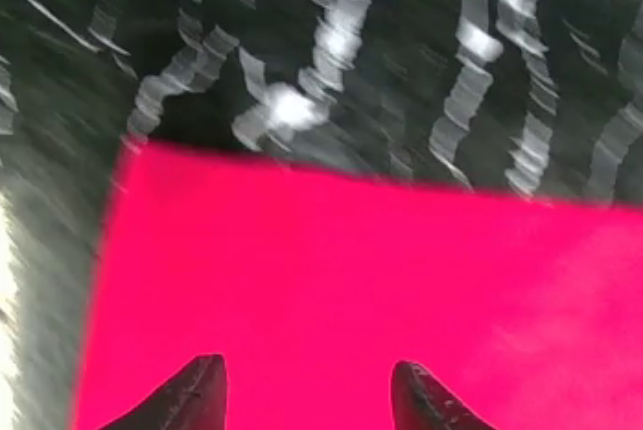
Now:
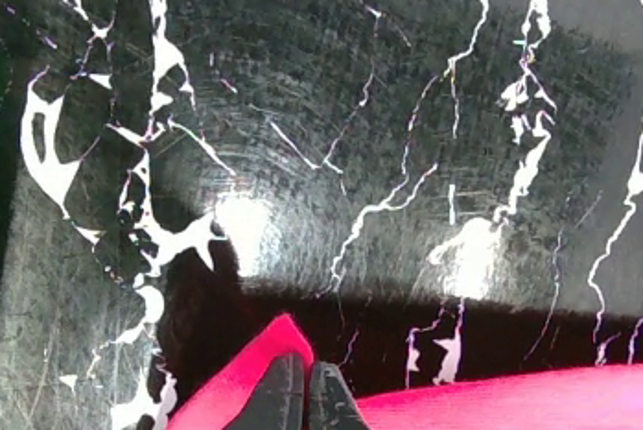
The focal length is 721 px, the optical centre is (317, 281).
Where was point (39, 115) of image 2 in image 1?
out of view
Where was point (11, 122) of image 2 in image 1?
out of view
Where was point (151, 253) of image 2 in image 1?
out of view
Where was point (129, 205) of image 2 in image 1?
out of view
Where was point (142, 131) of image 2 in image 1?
out of view
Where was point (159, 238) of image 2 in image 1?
out of view
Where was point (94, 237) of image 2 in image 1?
out of view
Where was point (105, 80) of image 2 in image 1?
out of view
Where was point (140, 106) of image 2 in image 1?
out of view
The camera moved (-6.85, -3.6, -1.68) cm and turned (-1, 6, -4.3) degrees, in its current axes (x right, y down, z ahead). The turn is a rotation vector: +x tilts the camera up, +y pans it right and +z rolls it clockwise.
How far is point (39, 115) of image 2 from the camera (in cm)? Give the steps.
Same point in image 1: out of view, so can't triangulate
Estimated depth: about 16.2 cm
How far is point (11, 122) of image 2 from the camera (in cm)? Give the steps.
Same point in image 1: out of view, so can't triangulate
Estimated depth: about 16.1 cm
